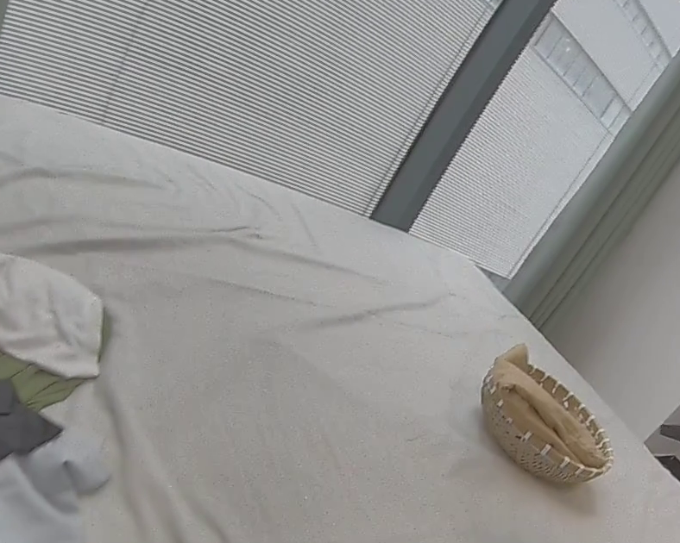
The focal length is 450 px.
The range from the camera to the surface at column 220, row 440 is 44 centimeters.
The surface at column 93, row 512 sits 31 centimeters from the camera.
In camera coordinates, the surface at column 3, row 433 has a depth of 30 centimeters.
